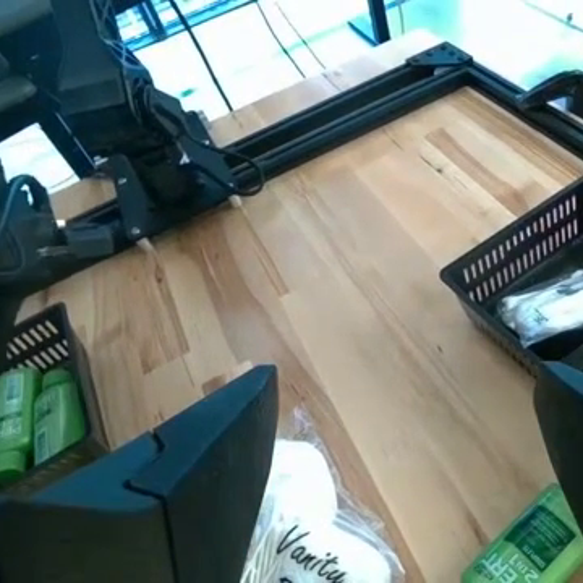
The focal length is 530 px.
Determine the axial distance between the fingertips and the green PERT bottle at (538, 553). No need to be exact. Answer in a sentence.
Only counting the approach direction, the green PERT bottle at (538, 553) is forward of the fingertip plane by 12 centimeters.
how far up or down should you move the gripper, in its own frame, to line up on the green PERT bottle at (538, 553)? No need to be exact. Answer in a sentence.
The up/down move of the end effector in its own frame that lines it up with the green PERT bottle at (538, 553) is 17 centimeters down.
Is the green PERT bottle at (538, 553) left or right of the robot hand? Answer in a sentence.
Relative to the gripper, the green PERT bottle at (538, 553) is on the right.
